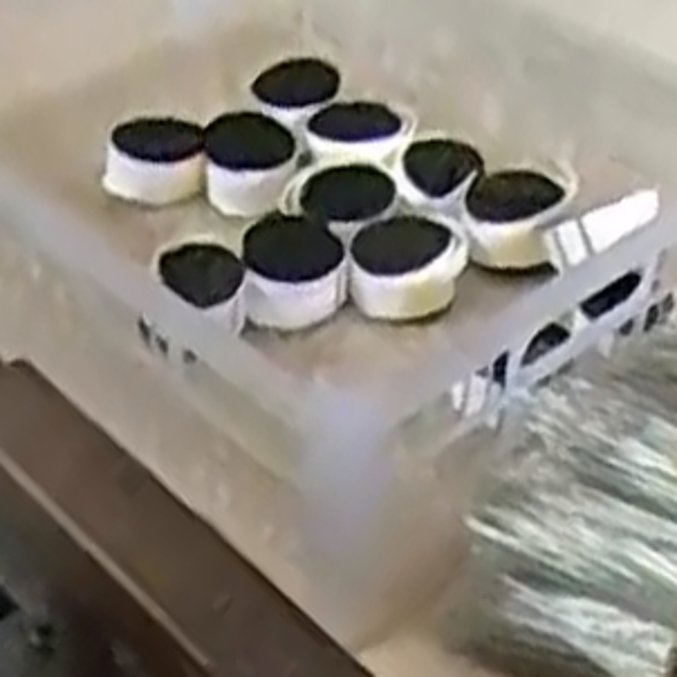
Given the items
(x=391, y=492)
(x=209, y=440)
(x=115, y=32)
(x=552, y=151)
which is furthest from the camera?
(x=115, y=32)

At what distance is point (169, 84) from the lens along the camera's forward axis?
2.787ft

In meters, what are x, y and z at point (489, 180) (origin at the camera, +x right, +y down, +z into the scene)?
(0.072, -0.075, 0.745)

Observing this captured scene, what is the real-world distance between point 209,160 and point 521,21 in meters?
0.17

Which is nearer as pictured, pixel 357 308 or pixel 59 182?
pixel 357 308

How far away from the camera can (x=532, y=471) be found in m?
0.61

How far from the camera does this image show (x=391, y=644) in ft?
1.90

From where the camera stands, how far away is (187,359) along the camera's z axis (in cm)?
68.3

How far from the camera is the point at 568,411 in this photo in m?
0.61

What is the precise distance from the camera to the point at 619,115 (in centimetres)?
71.5

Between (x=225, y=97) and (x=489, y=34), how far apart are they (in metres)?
0.15

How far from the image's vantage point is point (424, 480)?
571 millimetres

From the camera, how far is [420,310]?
2.342 feet

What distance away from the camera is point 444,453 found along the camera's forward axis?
0.57 m

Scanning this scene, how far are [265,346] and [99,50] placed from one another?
0.23m

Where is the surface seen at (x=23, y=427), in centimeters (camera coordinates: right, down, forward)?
(-8.6, 2.4, 42.6)

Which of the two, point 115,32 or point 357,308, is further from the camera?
point 115,32

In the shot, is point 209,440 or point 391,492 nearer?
point 391,492

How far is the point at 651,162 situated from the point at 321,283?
158 millimetres

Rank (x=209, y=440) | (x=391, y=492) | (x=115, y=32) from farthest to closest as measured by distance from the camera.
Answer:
1. (x=115, y=32)
2. (x=209, y=440)
3. (x=391, y=492)

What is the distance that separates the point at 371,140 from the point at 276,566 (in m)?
0.27

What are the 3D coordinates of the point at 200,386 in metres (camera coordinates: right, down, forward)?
(-0.060, 0.021, 0.678)

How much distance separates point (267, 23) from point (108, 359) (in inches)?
9.75
